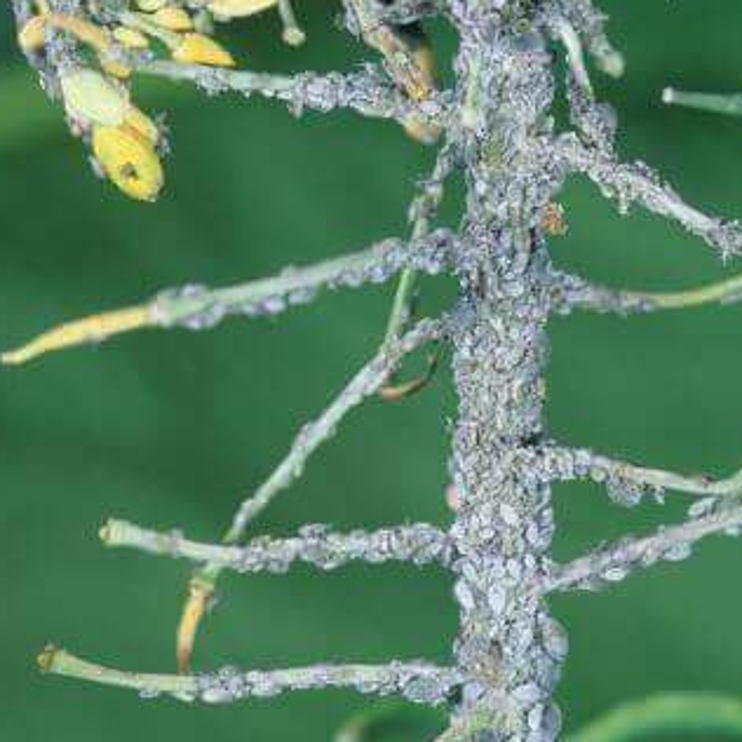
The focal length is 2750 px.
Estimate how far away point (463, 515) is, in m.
0.20
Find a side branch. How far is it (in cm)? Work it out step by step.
Location: (245, 297)
Edge pixels: (1, 358), (456, 245)
Span in pixels = √((456 − 1)² + (358 − 245)²) = 469 px
True span ≈ 3.3 cm
Depth = focal length × true span / span in pixels = 2750 × 3.3 / 469 = 19.3 cm
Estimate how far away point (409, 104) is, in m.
0.19
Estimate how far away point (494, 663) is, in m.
0.20
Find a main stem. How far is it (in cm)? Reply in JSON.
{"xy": [498, 423], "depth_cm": 19.7}
